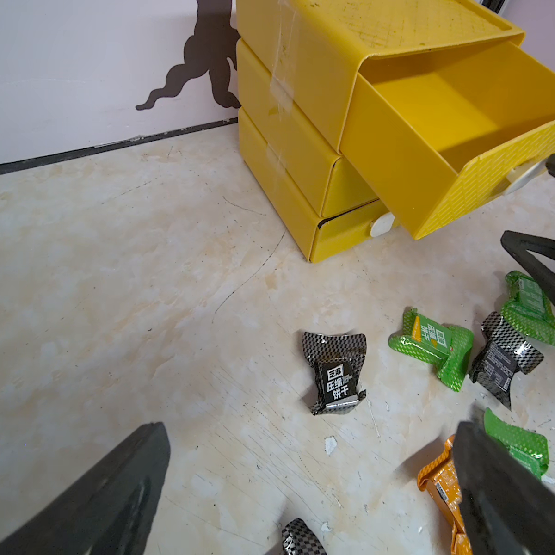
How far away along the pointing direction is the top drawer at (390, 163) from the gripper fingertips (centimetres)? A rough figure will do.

15

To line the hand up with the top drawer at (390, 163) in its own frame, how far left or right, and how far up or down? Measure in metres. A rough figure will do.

right: 0.06, up: 0.05

